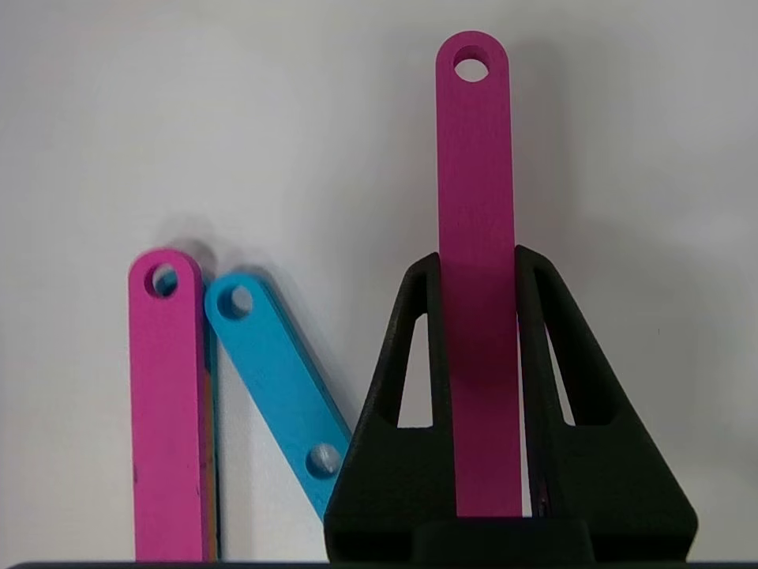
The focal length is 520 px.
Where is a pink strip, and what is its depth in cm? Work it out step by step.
Pixel: (474, 103)
Opposite edges: (441, 275), (513, 273)
Apparent size = √((513 − 441)² + (275 − 273)²) = 72 px
Real size ≈ 1.7 cm
Depth = focal length × real size / apparent size = 520 × 1.7 / 72 = 12.3 cm
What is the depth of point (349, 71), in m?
0.148
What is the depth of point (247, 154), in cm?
15.0
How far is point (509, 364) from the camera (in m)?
0.124
